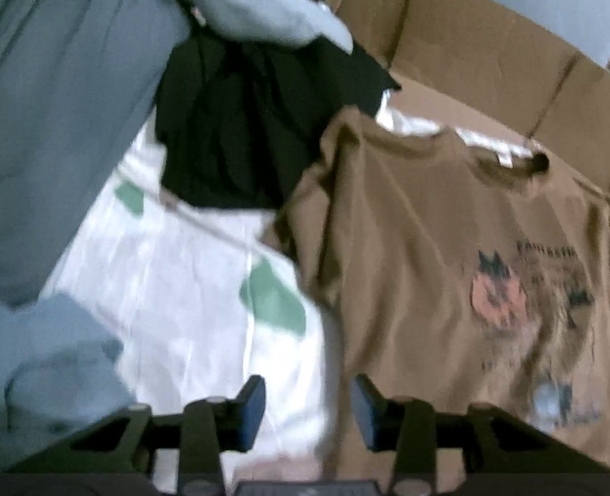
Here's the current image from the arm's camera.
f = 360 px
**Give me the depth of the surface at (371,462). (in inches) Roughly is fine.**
11 inches

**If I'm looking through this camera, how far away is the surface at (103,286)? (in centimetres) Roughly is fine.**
33 centimetres

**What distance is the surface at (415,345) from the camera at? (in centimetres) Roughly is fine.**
33 centimetres

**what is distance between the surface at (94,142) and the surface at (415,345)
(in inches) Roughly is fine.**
16 inches

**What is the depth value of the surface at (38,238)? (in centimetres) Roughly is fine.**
30 centimetres

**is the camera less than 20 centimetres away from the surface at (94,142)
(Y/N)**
N

